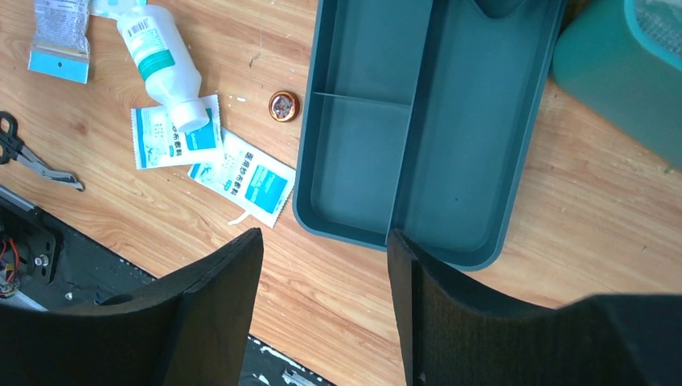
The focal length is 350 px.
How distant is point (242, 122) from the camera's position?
0.308m

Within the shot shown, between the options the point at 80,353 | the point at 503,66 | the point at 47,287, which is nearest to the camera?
the point at 80,353

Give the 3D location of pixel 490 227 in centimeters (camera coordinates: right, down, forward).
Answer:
(11.4, 2.7, 25.9)

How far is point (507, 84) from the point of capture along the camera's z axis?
240mm

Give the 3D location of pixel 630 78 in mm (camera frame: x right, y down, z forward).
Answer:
(128, -49, 150)

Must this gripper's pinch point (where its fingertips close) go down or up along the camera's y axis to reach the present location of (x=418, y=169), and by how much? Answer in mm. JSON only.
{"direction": "up", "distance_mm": 36}

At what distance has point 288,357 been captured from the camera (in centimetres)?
33.5

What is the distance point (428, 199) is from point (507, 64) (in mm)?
110

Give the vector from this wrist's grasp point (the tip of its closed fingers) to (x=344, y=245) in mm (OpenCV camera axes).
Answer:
(12, 27, 149)

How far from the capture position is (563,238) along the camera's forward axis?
248 millimetres

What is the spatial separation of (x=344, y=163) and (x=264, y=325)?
0.589 ft

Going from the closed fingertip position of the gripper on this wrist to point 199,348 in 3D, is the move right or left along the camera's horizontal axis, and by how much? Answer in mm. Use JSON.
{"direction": "left", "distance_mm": 27}

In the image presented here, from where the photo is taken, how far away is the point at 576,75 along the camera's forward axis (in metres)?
0.193

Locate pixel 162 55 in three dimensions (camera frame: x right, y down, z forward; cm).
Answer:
(-14.0, -10.9, 27.5)

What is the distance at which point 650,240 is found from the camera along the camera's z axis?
233 mm

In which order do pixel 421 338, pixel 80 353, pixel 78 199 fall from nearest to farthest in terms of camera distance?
1. pixel 80 353
2. pixel 421 338
3. pixel 78 199

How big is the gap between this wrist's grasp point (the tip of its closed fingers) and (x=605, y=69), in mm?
151

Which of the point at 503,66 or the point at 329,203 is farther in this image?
the point at 329,203

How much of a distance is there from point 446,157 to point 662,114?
4.79 inches

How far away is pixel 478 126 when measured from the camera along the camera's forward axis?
25.0cm

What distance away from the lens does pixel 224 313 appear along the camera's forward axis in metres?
0.099

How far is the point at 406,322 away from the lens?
107mm

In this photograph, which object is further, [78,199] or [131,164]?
[78,199]

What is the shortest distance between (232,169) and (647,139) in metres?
0.304

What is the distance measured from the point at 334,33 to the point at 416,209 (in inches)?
5.99

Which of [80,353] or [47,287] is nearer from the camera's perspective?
[80,353]

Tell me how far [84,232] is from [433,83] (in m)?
0.402
